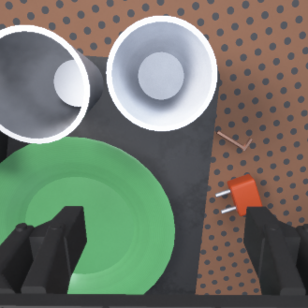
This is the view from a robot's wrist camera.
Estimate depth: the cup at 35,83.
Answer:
9.5 inches
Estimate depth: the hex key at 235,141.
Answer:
11.2 inches
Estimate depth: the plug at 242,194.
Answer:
11.1 inches
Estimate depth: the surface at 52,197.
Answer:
11.9 inches
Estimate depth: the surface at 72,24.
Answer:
10.5 inches
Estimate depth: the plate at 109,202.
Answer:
11.9 inches
